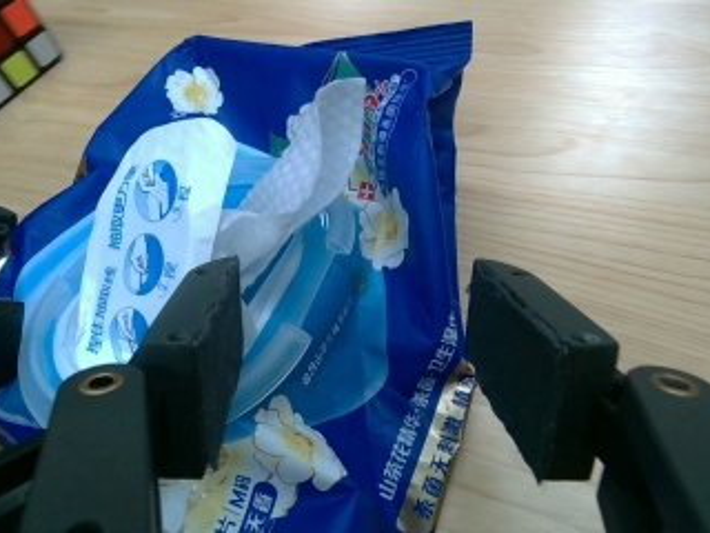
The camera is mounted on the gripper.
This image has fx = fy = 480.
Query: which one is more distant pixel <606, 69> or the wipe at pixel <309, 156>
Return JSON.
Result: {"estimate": "pixel <606, 69>"}
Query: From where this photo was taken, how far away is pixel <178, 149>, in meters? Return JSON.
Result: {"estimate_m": 0.095}
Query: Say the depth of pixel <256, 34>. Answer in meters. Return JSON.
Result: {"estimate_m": 0.259}
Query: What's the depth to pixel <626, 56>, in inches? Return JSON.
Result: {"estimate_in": 8.5}
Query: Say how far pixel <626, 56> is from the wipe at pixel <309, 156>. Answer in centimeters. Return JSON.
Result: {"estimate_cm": 18.2}
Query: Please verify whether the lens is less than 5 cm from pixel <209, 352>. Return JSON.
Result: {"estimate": false}
